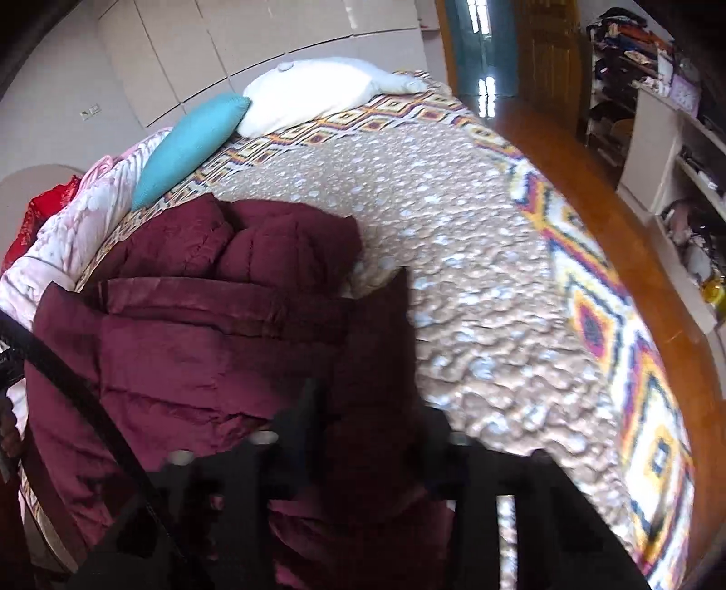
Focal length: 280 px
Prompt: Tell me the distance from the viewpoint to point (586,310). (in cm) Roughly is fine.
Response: approx. 17cm

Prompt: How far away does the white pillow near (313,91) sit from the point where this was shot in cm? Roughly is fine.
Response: approx. 50cm

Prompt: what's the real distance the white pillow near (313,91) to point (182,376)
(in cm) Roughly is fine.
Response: approx. 67cm

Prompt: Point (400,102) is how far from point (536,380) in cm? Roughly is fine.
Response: approx. 67cm

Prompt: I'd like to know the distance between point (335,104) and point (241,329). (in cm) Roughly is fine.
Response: approx. 64cm

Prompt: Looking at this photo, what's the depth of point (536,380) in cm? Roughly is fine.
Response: approx. 15cm

